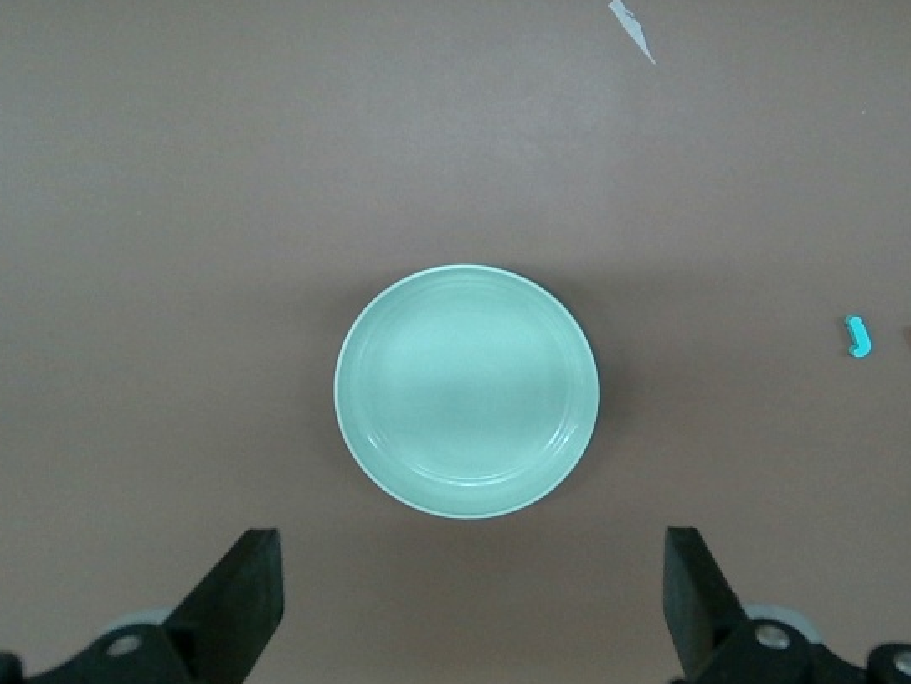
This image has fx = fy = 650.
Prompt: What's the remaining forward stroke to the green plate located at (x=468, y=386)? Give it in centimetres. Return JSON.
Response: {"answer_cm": 33.9}

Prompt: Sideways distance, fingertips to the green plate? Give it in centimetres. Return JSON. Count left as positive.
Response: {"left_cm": 2.8}

